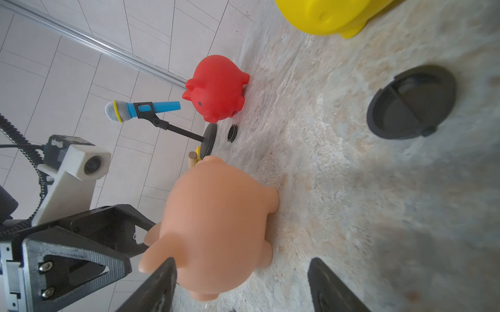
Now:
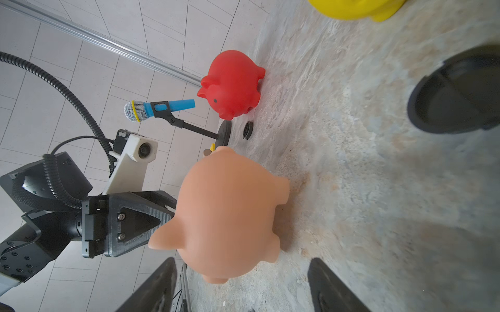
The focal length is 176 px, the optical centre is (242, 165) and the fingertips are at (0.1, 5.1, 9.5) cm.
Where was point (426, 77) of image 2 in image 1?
[381, 89]
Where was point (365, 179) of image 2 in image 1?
[333, 179]
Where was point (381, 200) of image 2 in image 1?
[346, 199]
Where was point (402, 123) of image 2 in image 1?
[364, 129]
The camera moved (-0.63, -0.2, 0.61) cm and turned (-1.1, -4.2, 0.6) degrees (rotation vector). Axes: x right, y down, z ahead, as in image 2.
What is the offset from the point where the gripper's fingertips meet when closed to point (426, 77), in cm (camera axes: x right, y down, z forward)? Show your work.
Match in image 1: (381, 89)
Lens distortion: small
Corrected for the turn = (381, 89) rotated by (1.1, 4.2, -0.6) degrees = (404, 78)
Parallax in x = 404 - 426 = -22 px
Pixels from centre = 404 - 242 = 162 px
Depth = (focal length * move right - pixels from centre * move ahead) / parallax = (176 * (-0.63) - 162 * 0.61) / (-22) = (-110.88 - 98.82) / (-22) = -209.7 / (-22) = 9.5 cm
Right of the camera ~ 10.0 cm
Down from the camera ~ -4.5 cm
Offset = (right, down, depth) - fingertips = (10.0, -4.5, 9.5) - (0.1, 5.1, 9.5) = (9.9, -9.6, 0.0) cm
Is that point where the fingertips would close? no
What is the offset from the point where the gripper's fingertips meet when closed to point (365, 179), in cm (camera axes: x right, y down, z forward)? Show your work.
Match in image 1: (333, 179)
Lens distortion: small
Corrected for the turn = (333, 179) rotated by (1.1, 4.2, -0.6) degrees = (350, 175)
Parallax in x = 350 - 365 = -15 px
Pixels from centre = 350 - 242 = 108 px
Depth = (focal length * move right - pixels from centre * move ahead) / parallax = (176 * (-0.63) - 108 * 0.61) / (-15) = (-110.88 - 65.88) / (-15) = -176.76 / (-15) = 11.8 cm
Right of the camera = (x - centre x) * depth / focal length = (365 - 242) * 11.8 / 176 = 8.2 cm
Down from the camera = (y - centre y) * depth / focal length = (179 - 165) * 11.8 / 176 = 0.9 cm
Offset = (right, down, depth) - fingertips = (8.2, 0.9, 11.8) - (0.1, 5.1, 9.5) = (8.1, -4.2, 2.3) cm
Is that point where the fingertips would close? no
